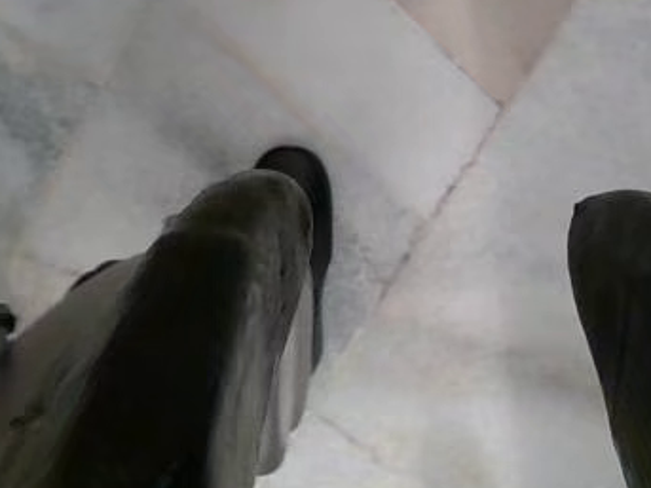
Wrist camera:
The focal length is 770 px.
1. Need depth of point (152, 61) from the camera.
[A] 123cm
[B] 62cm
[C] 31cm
B
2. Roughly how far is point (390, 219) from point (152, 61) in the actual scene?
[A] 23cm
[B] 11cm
A
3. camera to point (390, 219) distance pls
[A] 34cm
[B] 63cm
B
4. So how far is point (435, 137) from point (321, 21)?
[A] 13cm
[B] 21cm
A
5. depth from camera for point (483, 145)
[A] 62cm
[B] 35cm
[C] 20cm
A
